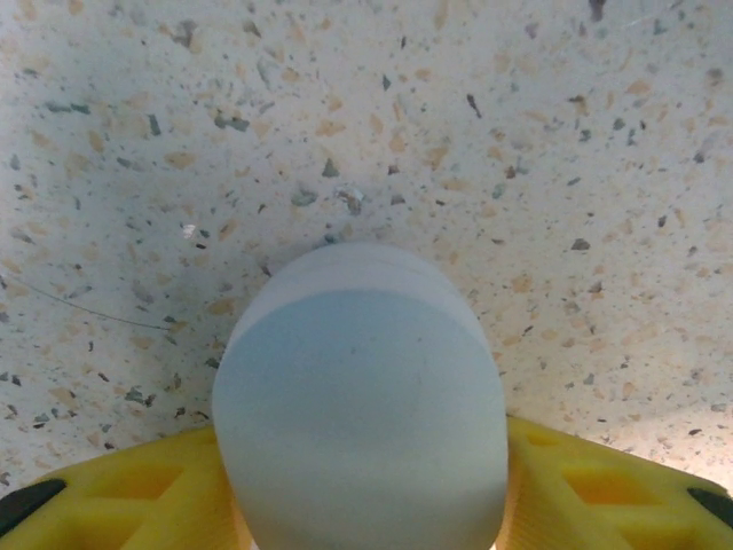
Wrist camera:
How far is the pale grey-blue pebble case at (359, 413) from me, looking through this camera? Use a full sentence.
=> The depth at the pale grey-blue pebble case at (359, 413) is 5.0cm.
How far is the spot at pixel (572, 280) from me, looking through this camera? Tell me briefly.
=> The depth at the spot at pixel (572, 280) is 7.8cm.
How far is the spot at pixel (395, 63) from me, looking through this camera? Tell me briefly.
=> The depth at the spot at pixel (395, 63) is 6.4cm.
